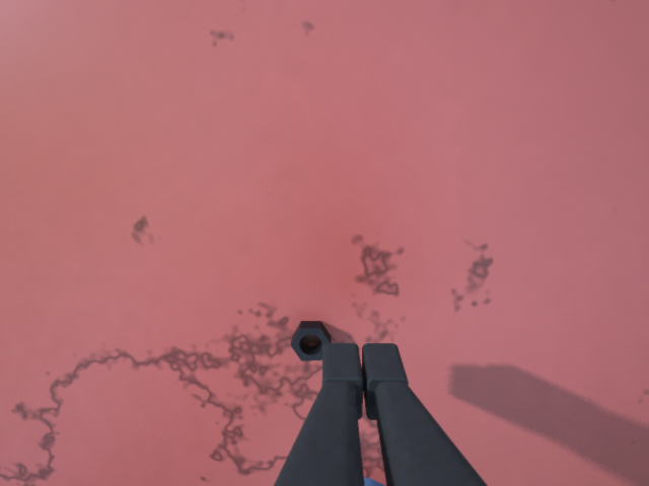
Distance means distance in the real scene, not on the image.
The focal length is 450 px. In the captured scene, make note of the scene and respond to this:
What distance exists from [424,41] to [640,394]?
15.5 cm

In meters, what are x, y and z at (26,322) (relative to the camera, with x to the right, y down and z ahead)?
(-0.113, 0.030, 0.171)

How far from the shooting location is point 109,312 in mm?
169

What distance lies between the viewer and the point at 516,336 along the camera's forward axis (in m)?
0.169

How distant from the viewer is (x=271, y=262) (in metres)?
0.163

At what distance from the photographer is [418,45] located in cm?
14.3

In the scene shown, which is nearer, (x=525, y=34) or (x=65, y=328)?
(x=525, y=34)

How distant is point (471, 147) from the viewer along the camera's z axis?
0.151m

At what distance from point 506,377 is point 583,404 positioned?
3.3 centimetres

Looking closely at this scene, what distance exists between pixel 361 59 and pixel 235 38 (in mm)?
41

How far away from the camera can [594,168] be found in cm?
15.2

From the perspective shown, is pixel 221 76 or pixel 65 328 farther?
pixel 65 328

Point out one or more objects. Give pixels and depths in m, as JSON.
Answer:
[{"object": "nut", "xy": [307, 349], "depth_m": 0.168}]

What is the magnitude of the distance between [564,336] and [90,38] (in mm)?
194

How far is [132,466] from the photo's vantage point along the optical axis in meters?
0.187

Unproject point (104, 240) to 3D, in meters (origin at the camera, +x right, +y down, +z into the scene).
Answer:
(-0.079, -0.001, 0.162)

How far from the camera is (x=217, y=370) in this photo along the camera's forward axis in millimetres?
175
